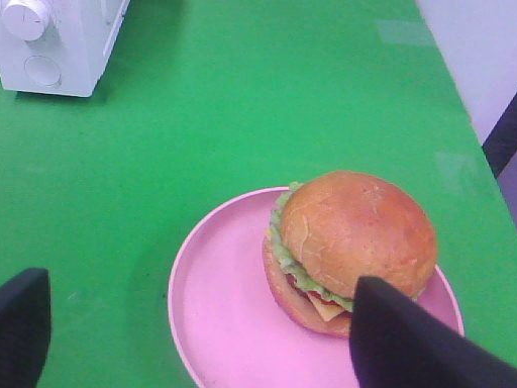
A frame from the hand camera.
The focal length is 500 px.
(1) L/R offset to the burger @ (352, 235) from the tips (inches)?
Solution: About 3.7 inches to the right, I think.
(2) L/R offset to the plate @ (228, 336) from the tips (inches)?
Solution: About 0.8 inches to the right, I think.
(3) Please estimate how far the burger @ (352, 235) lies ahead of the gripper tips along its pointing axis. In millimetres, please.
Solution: 175 millimetres ahead.
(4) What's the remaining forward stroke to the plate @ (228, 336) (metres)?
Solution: It's 0.200 metres.
